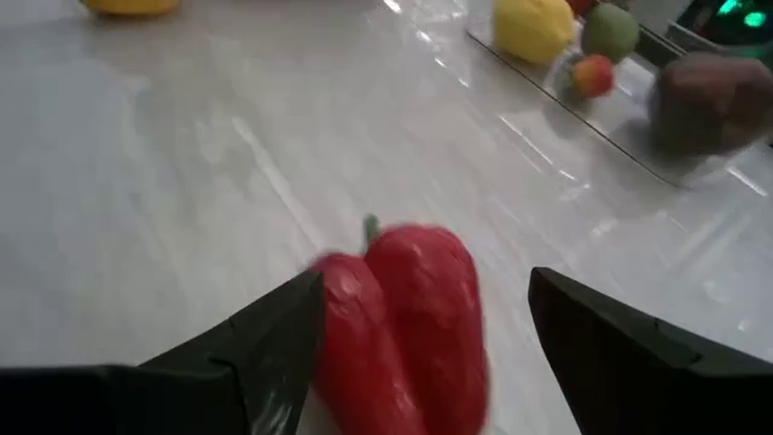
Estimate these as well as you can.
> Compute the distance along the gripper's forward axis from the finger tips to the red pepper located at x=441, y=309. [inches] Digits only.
0.6
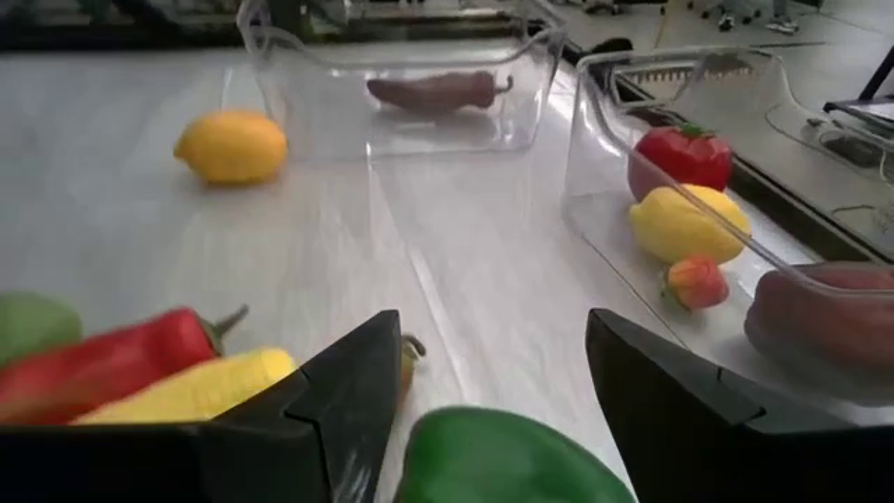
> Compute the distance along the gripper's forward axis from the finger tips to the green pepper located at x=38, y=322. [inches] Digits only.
4.0
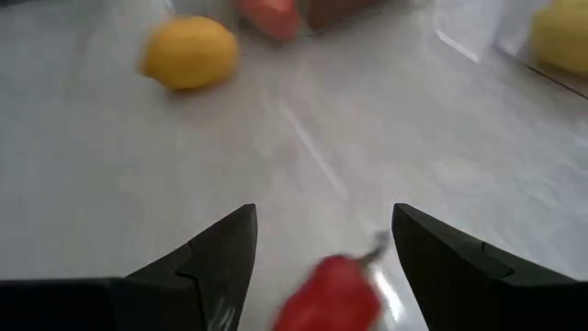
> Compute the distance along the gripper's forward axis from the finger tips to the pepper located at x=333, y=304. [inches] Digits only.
0.6
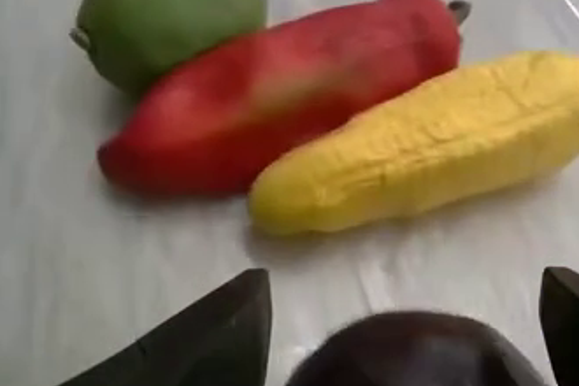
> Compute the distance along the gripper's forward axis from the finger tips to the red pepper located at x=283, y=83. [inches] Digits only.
3.5
